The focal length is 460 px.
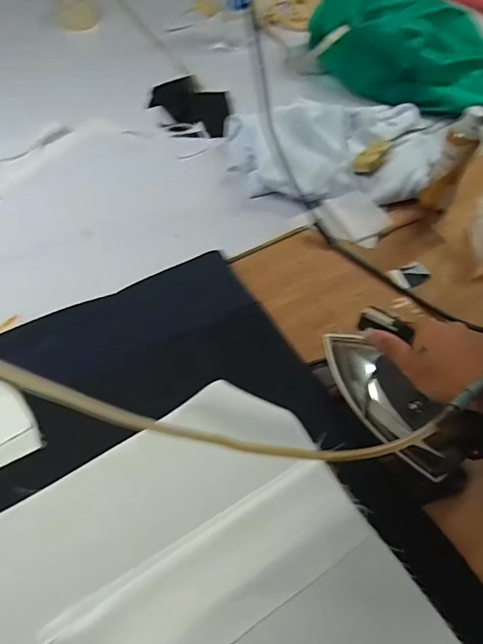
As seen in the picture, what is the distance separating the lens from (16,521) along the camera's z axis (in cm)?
53.3

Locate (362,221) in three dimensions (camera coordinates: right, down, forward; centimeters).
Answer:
(21.4, -17.9, 80.7)

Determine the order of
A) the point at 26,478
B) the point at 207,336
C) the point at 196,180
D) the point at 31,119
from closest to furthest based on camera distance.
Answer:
the point at 26,478
the point at 207,336
the point at 196,180
the point at 31,119

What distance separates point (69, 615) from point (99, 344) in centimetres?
35.9

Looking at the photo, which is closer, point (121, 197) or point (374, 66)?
point (121, 197)

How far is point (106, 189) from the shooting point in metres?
0.783

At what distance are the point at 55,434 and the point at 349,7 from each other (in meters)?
1.080

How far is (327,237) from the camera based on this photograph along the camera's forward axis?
2.559ft

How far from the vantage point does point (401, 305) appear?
0.713 m

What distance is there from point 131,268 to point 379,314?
41.4 centimetres

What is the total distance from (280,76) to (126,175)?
0.503 meters

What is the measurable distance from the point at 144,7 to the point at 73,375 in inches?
37.61

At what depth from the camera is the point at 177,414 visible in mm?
580

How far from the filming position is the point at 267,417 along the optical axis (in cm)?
57.4

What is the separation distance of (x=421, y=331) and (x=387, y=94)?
0.795m

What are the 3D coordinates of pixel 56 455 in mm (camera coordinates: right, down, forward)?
(-225, 163, 555)

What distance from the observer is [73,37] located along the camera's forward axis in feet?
4.022

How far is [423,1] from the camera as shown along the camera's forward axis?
953 millimetres

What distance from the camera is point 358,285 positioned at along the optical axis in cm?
72.6

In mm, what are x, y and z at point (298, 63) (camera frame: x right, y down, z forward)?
(135, -611, 1079)

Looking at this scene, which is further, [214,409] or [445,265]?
[445,265]

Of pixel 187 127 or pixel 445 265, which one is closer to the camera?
pixel 445 265

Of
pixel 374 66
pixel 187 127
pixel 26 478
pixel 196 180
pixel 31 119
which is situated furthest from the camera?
pixel 31 119
